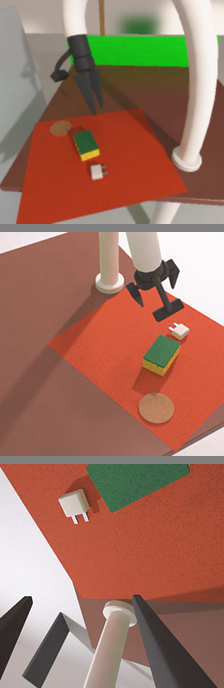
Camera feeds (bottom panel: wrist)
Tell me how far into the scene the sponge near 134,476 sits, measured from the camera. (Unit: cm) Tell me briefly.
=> About 18.8 cm.
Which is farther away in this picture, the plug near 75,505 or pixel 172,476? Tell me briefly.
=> The plug near 75,505, by depth.
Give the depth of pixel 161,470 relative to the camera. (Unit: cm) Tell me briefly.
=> Estimated at 17.9 cm.
